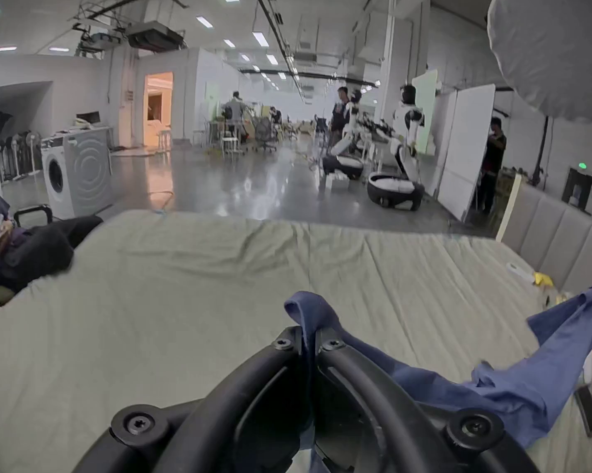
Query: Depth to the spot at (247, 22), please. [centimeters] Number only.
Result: 473.9
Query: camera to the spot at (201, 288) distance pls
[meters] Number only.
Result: 0.571
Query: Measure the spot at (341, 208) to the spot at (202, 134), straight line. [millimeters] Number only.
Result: 5141
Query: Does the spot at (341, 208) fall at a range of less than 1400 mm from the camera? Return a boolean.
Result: False
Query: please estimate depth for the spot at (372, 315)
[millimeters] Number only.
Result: 536
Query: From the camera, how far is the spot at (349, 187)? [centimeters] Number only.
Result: 346.1
